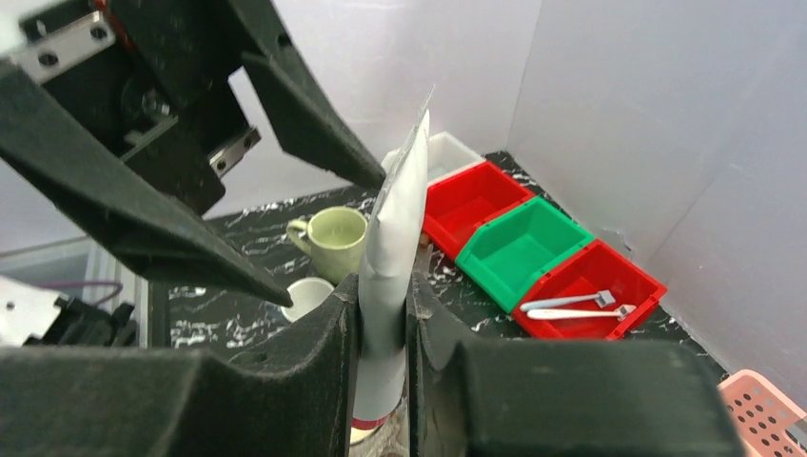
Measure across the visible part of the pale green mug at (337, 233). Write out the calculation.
Physical size: about 9.8 cm
Opposite edges: (311, 257), (361, 214)
Size in the image = sqrt((361 - 311)^2 + (257 - 214)^2) = 66 px
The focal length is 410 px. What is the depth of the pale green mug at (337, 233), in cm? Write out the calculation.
Distance from the camera = focal length * physical size / size in the image = 410 * 9.8 / 66 = 60.9 cm
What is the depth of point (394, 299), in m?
0.116
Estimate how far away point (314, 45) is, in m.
0.625
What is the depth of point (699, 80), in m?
0.535
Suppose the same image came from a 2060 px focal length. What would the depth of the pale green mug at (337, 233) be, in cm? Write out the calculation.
Distance from the camera = focal length * physical size / size in the image = 2060 * 9.8 / 66 = 305.9 cm
